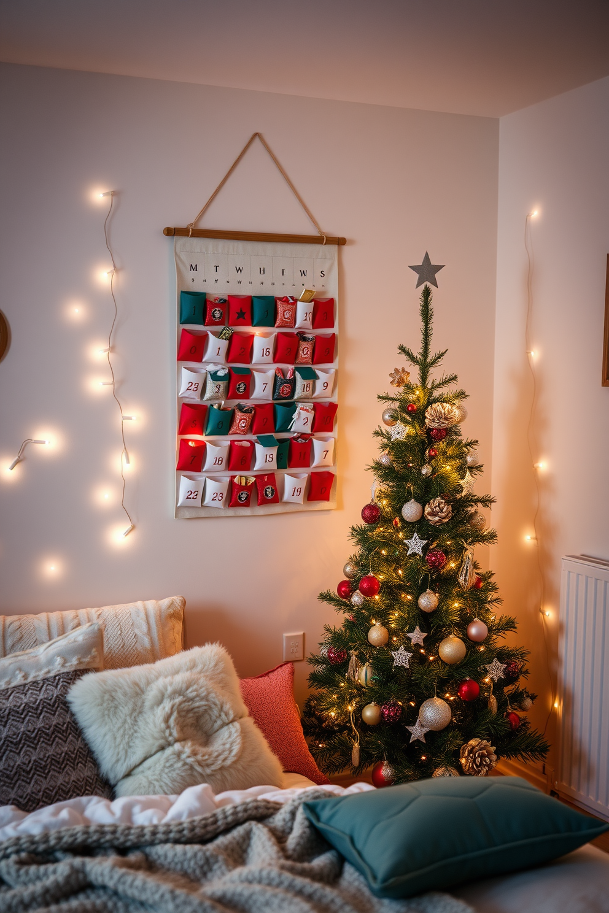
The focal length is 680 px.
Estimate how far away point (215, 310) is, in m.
2.273
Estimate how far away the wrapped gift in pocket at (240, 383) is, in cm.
230.5
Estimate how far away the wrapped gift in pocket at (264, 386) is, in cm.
232.8
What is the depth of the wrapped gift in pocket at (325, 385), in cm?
241.4
